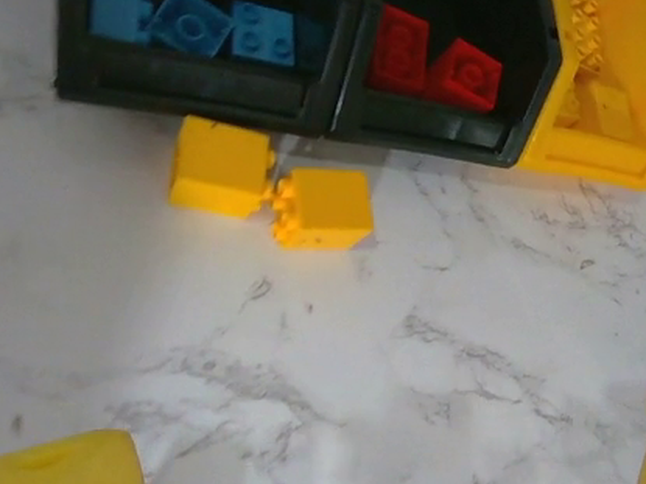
Question: If the large yellow plastic brick at [224, 161] stays put and the red lego at [464, 77] is nudged so they separate, which way is the red lego at [464, 77] nudged, right or left, as the camera sees it?
Answer: right

Question: Which side border of the image, left or right, has more space between it and the large yellow plastic brick at [224, 161]?
Answer: right

Question: If I poke the red lego at [464, 77] on its left side, will it slide toward the centre of the photo?
Answer: no

Question: If the image is revealed gradually from the bottom up, which of the red lego at [464, 77] or the large yellow plastic brick at [224, 161] appears last?
Answer: the red lego

Question: If you read the image row by row starting at the bottom edge, which of the red lego at [464, 77] or the small yellow plastic studded brick at [321, 207] comes up first?
Answer: the small yellow plastic studded brick

